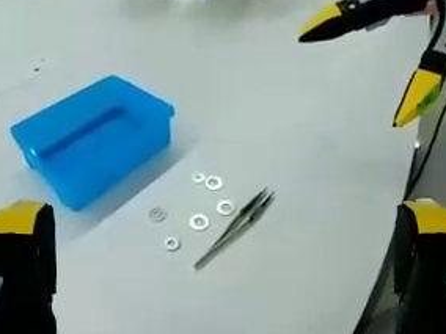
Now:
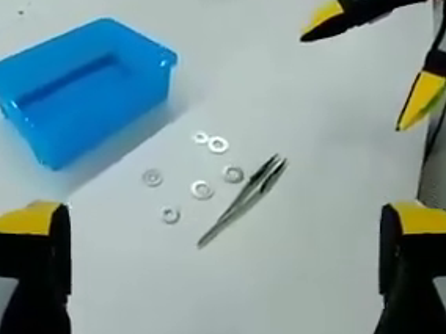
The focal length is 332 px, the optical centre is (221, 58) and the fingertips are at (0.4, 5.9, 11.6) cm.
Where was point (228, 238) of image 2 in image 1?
[221, 262]
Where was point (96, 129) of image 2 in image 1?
[108, 176]
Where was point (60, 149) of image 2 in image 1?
[79, 194]
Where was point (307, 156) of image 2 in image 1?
[294, 188]
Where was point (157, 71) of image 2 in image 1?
[159, 121]
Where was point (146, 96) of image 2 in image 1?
[151, 144]
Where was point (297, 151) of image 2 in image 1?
[286, 183]
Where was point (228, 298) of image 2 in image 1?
[220, 311]
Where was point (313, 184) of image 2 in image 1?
[299, 211]
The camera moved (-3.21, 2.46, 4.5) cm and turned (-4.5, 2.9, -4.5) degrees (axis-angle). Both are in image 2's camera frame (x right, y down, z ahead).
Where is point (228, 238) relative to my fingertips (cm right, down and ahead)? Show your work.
In image 1: (221, 262)
Lens distortion: too large to triangulate
Estimated depth: about 22.4 cm
Right of the camera: about 0.5 cm
Down from the camera: about 13.6 cm
From the fingertips = (right, down, depth) - fingertips = (0.5, 13.6, 22.4) - (0.4, 5.9, 11.6) = (0.1, 7.7, 10.8) cm
If I closed now, would that point be between the fingertips? no
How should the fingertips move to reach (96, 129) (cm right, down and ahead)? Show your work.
In image 1: (108, 176)
Lens distortion: too large to triangulate
Estimated depth: about 27.3 cm
Right of the camera: about -11.0 cm
Down from the camera: about 6.2 cm
From the fingertips = (right, down, depth) - fingertips = (-11.0, 6.2, 27.3) - (0.4, 5.9, 11.6) = (-11.4, 0.3, 15.7) cm
If I closed now, would that point be between the fingertips? no
